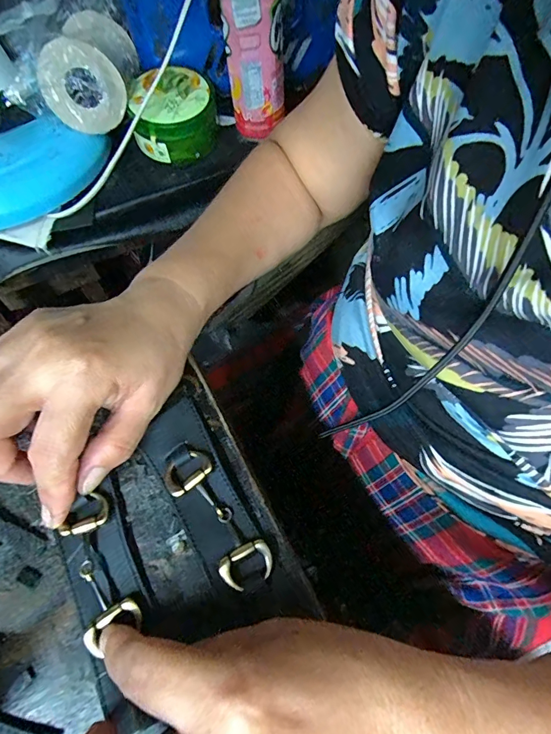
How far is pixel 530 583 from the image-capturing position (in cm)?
29.0

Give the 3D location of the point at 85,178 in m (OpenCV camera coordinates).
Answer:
(-0.218, -0.216, 0.460)

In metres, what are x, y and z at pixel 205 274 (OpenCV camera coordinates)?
(-0.045, -0.059, 0.257)

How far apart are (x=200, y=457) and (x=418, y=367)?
156 mm

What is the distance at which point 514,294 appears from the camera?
19.2 centimetres

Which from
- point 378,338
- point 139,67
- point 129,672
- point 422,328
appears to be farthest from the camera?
point 139,67

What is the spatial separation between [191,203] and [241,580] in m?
0.440

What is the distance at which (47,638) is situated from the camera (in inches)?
7.37

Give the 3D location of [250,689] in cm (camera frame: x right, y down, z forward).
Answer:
(-0.8, 10.4, 12.9)

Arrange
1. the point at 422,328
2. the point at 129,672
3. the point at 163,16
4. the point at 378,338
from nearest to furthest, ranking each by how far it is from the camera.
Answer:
the point at 129,672, the point at 422,328, the point at 378,338, the point at 163,16

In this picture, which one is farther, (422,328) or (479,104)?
(422,328)

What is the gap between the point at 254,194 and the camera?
0.310 m

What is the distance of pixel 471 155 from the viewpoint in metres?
0.194

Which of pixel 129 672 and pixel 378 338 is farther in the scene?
pixel 378 338

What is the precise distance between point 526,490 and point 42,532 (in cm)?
27.8

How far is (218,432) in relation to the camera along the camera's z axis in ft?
0.762

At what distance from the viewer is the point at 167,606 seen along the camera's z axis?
0.624ft

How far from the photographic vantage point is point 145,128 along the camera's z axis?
1.483 ft

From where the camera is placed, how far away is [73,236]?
46.5 cm

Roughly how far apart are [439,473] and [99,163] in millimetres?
485

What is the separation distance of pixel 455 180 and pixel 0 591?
30.3 centimetres

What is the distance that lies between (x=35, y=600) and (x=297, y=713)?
0.140 m

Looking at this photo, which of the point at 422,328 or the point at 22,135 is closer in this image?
the point at 422,328
